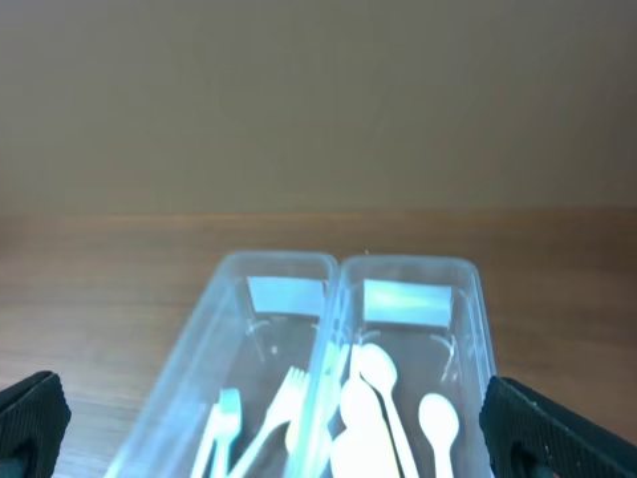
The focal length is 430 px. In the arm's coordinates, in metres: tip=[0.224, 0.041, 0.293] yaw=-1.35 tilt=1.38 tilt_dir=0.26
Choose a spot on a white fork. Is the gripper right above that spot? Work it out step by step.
White fork: pixel (284, 409)
Where the gripper would land: below the picture
Error right in the picture ≈ -0.039 m
Error up in the picture ≈ 0.191 m
Picture right, in the arm's axes = (cos(yaw), sin(yaw)) = (cos(-1.35), sin(-1.35)) = (0.219, -0.976)
Picture up, in the arm's axes = (-sin(yaw), cos(yaw)) = (0.976, 0.219)
Move = error right × picture right + error up × picture up = -0.039 × (0.219, -0.976) + 0.191 × (0.976, 0.219) = (0.178, 0.080) m
Goal = tip + move = (0.224, 0.041) + (0.178, 0.080) = (0.402, 0.121) m
Length of the move = √(0.178² + 0.080²) = 0.195 m
Lined up (within 0.02 m)? 0.195 ≥ 0.02, so no
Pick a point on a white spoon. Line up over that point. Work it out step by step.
White spoon: pixel (438, 416)
Where the gripper would land: below the picture
Error right in the picture ≈ 0.103 m
Error up in the picture ≈ 0.167 m
Picture right, in the arm's axes = (cos(yaw), sin(yaw)) = (cos(-1.35), sin(-1.35)) = (0.219, -0.976)
Picture up, in the arm's axes = (-sin(yaw), cos(yaw)) = (0.976, 0.219)
Move = error right × picture right + error up × picture up = 0.103 × (0.219, -0.976) + 0.167 × (0.976, 0.219) = (0.186, -0.064) m
Goal = tip + move = (0.224, 0.041) + (0.186, -0.064) = (0.410, -0.023) m
Length of the move = √(0.186² + (-0.064)²) = 0.197 m
Lined up already (within 0.02 m)? 0.197 ≥ 0.02, so no
